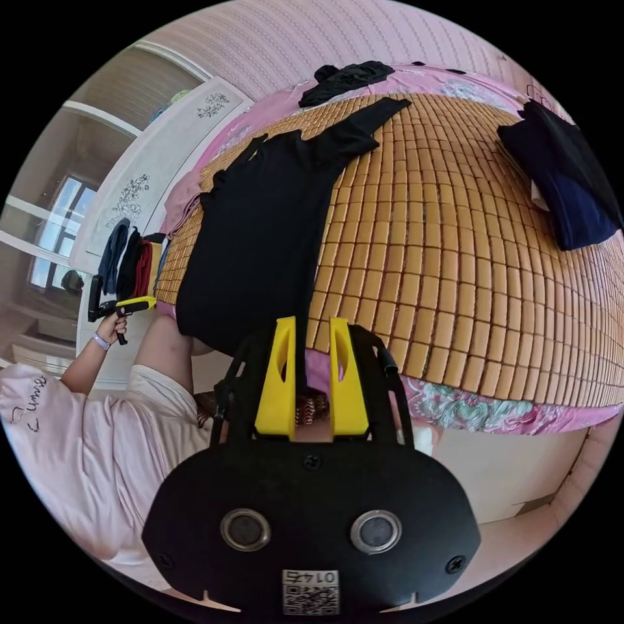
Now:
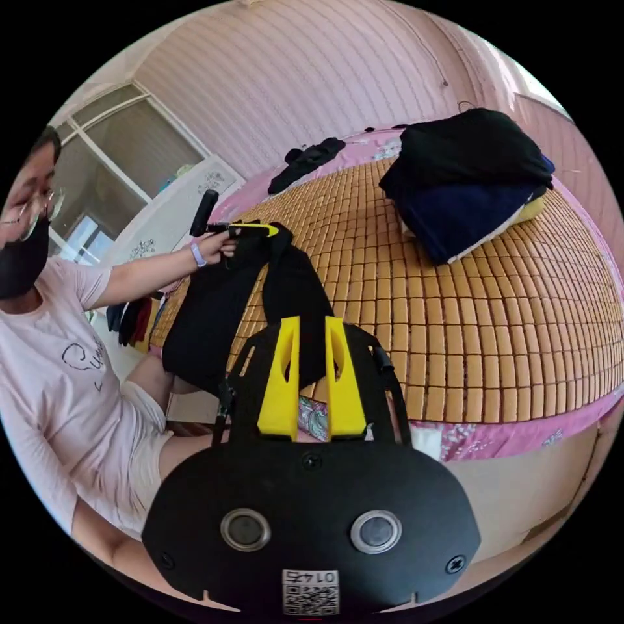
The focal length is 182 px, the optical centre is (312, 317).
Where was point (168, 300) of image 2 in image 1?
[172, 242]
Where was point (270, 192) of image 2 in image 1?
[303, 105]
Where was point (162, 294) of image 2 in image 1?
[163, 236]
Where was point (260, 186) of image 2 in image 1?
[278, 104]
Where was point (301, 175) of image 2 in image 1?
[346, 90]
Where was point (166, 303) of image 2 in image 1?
[170, 246]
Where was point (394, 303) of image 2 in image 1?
[536, 281]
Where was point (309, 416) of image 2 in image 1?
[444, 406]
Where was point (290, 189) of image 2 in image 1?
[334, 102]
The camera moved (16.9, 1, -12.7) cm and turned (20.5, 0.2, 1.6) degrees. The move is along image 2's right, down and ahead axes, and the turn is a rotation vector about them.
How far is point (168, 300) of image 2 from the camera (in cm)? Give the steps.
Same point in image 1: (172, 242)
Lens distortion: too large to triangulate
Estimated depth ≈ 83.3 cm
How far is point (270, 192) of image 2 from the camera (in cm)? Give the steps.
Same point in image 1: (303, 105)
Lens distortion: too large to triangulate
Estimated depth ≈ 84.9 cm
